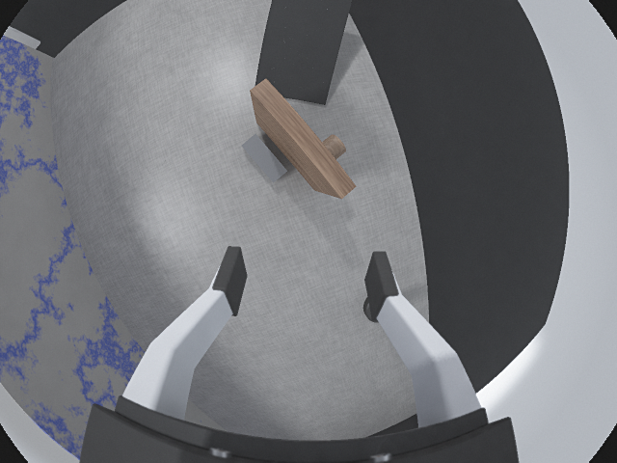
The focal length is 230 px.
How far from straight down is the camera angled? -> 17°
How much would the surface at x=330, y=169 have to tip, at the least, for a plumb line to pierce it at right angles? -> 0°
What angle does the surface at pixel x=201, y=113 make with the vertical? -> 90°
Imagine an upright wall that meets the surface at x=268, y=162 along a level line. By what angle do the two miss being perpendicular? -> 0°
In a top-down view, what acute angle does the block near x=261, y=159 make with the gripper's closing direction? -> 49°
